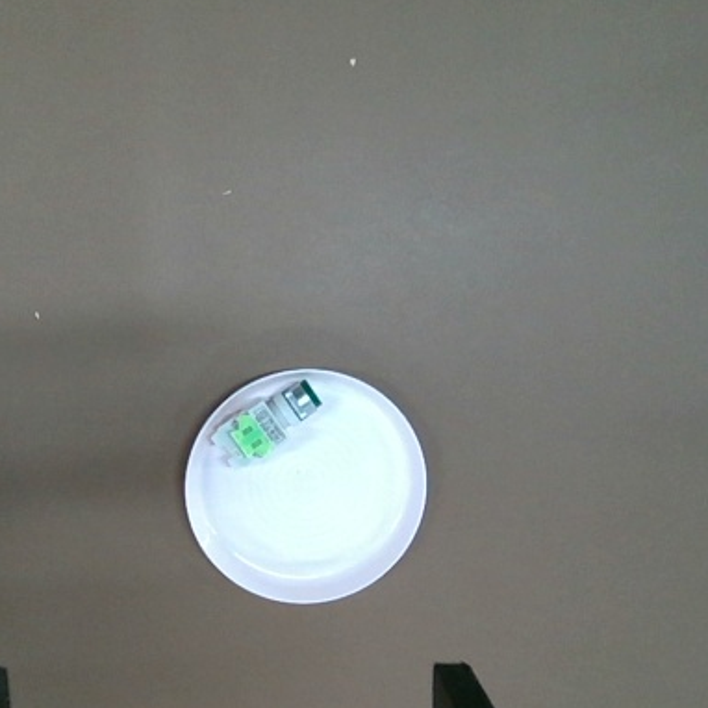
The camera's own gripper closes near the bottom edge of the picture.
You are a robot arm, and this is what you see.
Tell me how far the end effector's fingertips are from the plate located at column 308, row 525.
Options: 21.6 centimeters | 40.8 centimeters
40.8 centimeters
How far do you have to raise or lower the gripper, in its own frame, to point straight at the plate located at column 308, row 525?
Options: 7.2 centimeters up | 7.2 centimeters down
7.2 centimeters down
